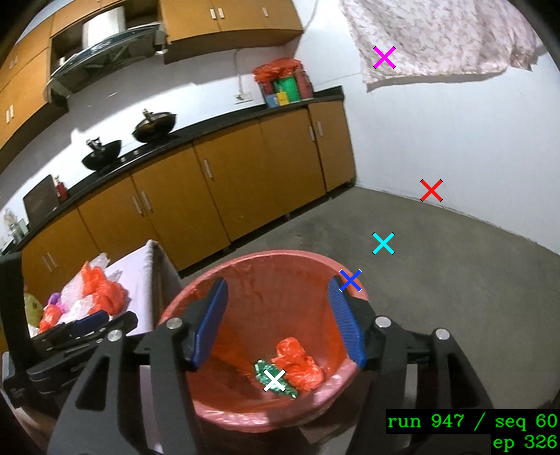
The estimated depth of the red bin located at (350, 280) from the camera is 0.252 metres.
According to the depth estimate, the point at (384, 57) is 0.893 metres from the camera.
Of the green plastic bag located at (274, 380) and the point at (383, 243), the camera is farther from the point at (383, 243).
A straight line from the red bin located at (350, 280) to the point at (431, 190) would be 1.322 metres long.
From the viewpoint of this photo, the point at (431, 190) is 1.147 metres away.
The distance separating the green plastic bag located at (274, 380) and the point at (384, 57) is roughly 1.608 metres.
